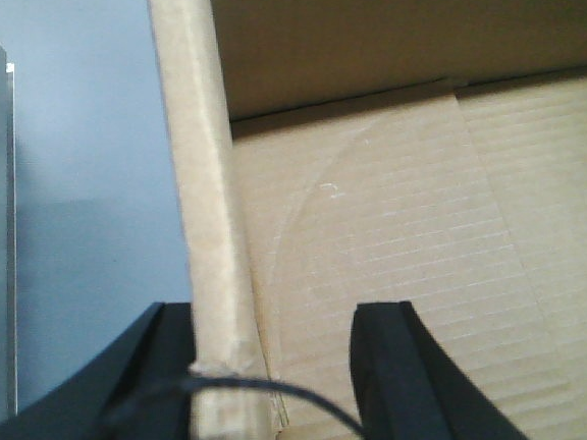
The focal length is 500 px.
- Please tell me the depth of the point at [58, 403] as seen from the camera.
[A] 4cm [B] 7cm [C] 2cm
- [B] 7cm
- Find the depth of the point at [425, 322].
[A] 48cm [B] 28cm
- [B] 28cm
- Please report the distance between the lens and the point at [251, 355].
[A] 9cm [B] 22cm [C] 14cm [D] 34cm
- [A] 9cm
- Distance of the point at [564, 252] from the lens?
[A] 18cm [B] 11cm [C] 31cm [D] 52cm
- [C] 31cm
- What distance is there between the point at [564, 252] and the point at [176, 17]?
[A] 13cm [B] 28cm [C] 6cm
- [B] 28cm
- Along the viewing direction, how far away is the point at [473, 205]?
[A] 68cm [B] 146cm [C] 14cm [D] 31cm
- [D] 31cm
- The point at [473, 205] from the point at [295, 420], distance?
[A] 9cm [B] 16cm
- [B] 16cm
- What's the camera's distance to the point at [176, 17]?
[A] 10cm [B] 22cm
- [A] 10cm
